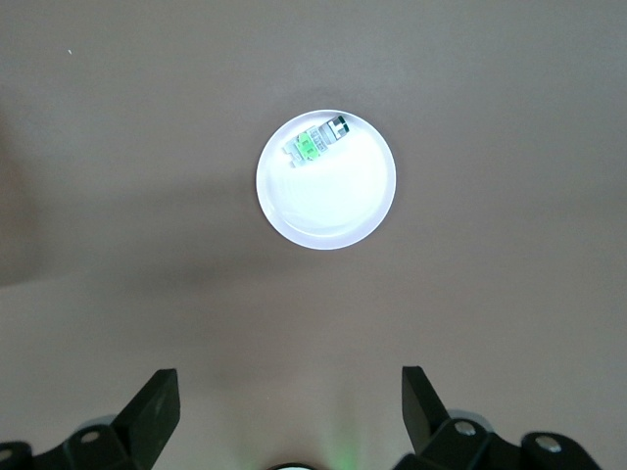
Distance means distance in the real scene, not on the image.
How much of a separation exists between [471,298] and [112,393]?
1.895 feet

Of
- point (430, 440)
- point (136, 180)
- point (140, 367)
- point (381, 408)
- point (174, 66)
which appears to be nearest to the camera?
point (430, 440)

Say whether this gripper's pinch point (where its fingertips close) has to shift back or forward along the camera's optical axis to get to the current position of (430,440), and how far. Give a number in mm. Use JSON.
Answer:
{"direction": "back", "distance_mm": 56}

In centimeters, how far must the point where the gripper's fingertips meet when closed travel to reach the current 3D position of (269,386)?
47.7

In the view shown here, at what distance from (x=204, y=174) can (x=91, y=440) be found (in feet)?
1.427

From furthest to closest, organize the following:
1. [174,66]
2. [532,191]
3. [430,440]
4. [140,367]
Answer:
[140,367]
[532,191]
[174,66]
[430,440]

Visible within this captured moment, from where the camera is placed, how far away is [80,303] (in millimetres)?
544

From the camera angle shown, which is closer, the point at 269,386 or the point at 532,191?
the point at 532,191

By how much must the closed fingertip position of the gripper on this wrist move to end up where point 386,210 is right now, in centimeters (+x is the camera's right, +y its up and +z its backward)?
(10.7, 9.6, -35.5)

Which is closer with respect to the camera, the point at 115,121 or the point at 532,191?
the point at 115,121

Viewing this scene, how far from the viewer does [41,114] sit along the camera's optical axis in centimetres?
47.2

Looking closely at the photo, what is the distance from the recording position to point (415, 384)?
0.430ft

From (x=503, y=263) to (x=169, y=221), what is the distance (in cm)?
48.6

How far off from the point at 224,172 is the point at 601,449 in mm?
809

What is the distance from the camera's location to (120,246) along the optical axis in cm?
52.4

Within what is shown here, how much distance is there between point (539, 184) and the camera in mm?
533

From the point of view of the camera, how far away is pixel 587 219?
0.552m

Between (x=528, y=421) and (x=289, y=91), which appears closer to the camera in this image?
(x=289, y=91)

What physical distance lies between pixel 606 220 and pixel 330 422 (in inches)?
20.86

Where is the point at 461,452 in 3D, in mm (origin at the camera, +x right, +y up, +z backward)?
(36, -54, -94)

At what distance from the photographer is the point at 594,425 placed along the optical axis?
0.662m

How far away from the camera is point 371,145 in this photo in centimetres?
50.0

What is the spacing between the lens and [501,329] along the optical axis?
23.48 inches

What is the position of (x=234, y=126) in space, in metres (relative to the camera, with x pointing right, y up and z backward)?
(-0.105, 0.142, -0.490)

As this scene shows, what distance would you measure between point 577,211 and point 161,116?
0.594m

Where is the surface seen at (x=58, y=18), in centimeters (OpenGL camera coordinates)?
(-30.4, 25.8, -44.4)

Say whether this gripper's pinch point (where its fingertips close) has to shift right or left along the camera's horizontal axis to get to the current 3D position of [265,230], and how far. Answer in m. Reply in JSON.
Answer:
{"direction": "left", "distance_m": 0.060}
